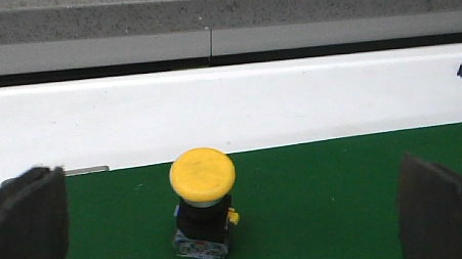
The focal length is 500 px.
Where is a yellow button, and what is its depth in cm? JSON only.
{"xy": [203, 174], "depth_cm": 28.8}
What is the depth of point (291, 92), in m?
0.551
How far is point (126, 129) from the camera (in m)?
0.507
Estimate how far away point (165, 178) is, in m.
0.376
